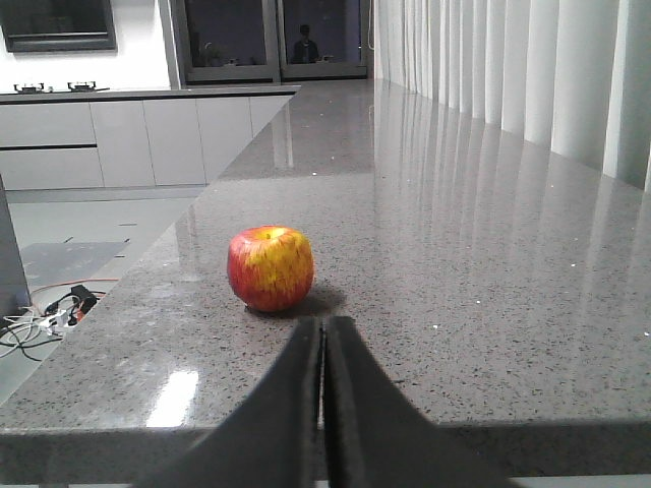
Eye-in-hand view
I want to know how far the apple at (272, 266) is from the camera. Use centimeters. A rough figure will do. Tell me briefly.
Around 39 cm.
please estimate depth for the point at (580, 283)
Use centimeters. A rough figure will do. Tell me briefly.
Roughly 45 cm.
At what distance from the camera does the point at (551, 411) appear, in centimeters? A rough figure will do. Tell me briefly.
29 cm or so.
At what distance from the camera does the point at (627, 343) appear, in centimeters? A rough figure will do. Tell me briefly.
Maybe 36 cm.
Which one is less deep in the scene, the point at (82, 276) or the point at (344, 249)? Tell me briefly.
The point at (344, 249) is closer.
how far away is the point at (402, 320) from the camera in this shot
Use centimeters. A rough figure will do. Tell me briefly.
That's 40 cm.
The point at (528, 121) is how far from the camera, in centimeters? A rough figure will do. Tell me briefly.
Approximately 115 cm.
